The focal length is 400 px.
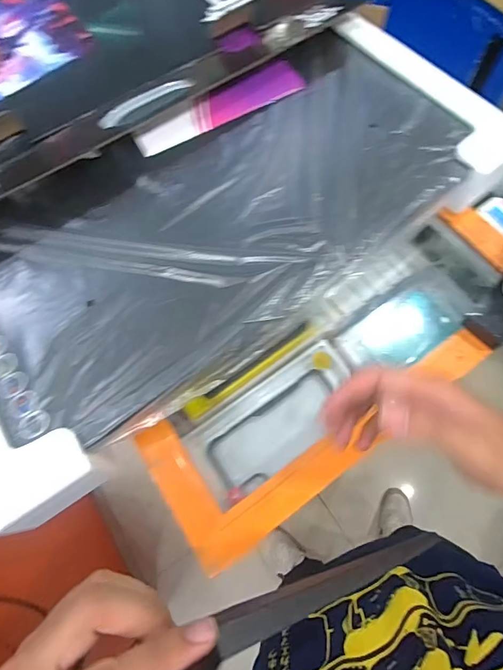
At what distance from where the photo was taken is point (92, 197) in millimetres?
433

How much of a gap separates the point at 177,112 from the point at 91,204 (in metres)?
0.147

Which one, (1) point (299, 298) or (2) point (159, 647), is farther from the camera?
(1) point (299, 298)

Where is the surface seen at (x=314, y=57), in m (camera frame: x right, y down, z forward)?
(0.079, -0.348, 0.482)

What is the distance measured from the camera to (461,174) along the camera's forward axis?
40.8cm

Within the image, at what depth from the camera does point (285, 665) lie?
13.47 inches

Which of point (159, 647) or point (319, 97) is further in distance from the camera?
point (319, 97)

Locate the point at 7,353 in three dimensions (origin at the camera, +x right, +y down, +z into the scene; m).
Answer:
(-0.216, 0.014, 0.374)

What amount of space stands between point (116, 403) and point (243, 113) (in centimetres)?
35.1

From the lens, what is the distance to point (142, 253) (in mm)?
403

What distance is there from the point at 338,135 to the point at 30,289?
1.173ft

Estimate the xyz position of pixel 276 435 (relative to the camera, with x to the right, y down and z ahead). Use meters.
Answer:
(0.028, 0.105, 0.432)

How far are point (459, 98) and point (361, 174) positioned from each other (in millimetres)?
162

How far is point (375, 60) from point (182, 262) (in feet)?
1.170

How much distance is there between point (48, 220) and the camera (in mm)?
424

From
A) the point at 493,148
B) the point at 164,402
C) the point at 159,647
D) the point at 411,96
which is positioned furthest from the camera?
the point at 411,96

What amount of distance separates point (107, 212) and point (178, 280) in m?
0.116

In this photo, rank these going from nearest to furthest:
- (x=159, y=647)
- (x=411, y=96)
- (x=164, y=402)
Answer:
(x=159, y=647) → (x=164, y=402) → (x=411, y=96)

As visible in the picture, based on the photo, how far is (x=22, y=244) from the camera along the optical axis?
41.7cm

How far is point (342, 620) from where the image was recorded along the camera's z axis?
1.188ft

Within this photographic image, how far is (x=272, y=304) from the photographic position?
37.3 cm

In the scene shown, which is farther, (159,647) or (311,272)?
(311,272)

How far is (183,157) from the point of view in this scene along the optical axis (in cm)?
44.1
